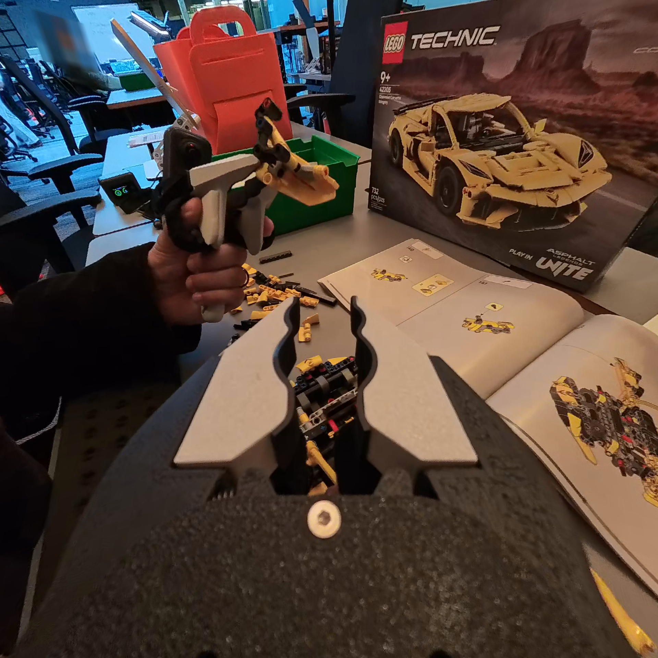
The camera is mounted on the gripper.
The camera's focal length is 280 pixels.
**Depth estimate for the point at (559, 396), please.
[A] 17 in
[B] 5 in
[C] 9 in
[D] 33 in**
C

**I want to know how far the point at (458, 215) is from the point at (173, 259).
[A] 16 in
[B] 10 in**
A

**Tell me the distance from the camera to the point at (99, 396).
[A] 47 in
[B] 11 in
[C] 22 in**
B

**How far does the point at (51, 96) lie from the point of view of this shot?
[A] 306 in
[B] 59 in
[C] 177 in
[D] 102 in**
D

